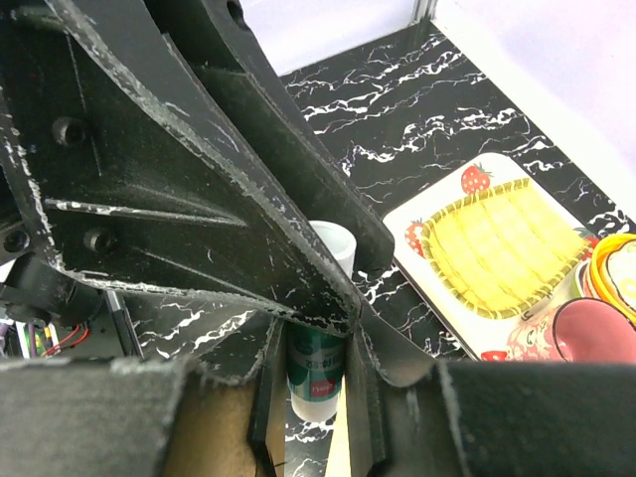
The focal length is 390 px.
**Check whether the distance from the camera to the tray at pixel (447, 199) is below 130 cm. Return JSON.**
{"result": true}

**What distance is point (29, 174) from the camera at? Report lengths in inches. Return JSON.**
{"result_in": 3}

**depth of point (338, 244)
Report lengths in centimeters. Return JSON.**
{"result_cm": 10}

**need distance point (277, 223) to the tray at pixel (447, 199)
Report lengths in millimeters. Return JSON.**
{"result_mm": 535}

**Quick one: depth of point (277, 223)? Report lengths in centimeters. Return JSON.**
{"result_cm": 9}

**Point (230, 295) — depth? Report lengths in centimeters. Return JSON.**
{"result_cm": 10}

